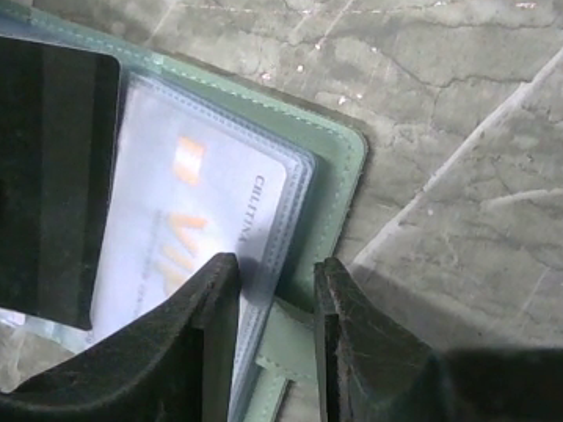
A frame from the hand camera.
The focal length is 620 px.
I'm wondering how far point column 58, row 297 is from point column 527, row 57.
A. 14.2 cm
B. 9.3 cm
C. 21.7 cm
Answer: A.
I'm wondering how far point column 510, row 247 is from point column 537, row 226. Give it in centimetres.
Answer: 0.8 cm
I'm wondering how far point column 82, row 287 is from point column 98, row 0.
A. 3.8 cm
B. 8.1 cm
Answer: B.
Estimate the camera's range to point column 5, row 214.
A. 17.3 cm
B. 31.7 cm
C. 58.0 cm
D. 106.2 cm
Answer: A.
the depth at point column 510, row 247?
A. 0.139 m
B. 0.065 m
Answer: A.
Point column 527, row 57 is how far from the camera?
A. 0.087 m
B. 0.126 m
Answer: B.
